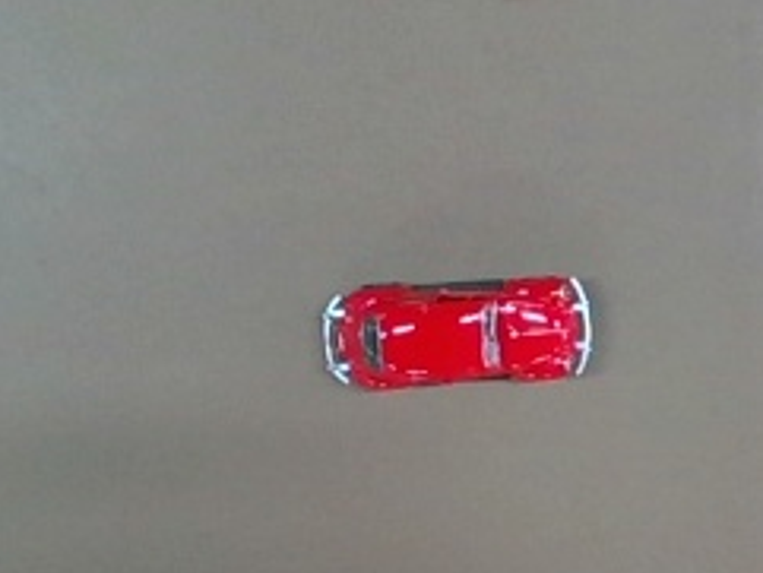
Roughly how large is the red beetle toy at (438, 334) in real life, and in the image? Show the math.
Real size ≈ 11.9 cm
Edges: (323, 341), (589, 327)
Size in the image = √((589 - 323)² + (341 - 327)²) = 266 px
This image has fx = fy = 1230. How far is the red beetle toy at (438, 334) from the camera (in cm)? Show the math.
Distance from the camera = focal length × real size / size in the image = 1230 × 11.9 / 266 = 55.0 cm
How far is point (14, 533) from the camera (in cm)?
57.1
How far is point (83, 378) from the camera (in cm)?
55.8
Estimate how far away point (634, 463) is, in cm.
56.5
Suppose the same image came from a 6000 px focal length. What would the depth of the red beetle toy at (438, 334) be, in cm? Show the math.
Distance from the camera = focal length × real size / size in the image = 6000 × 11.9 / 266 = 268.4 cm
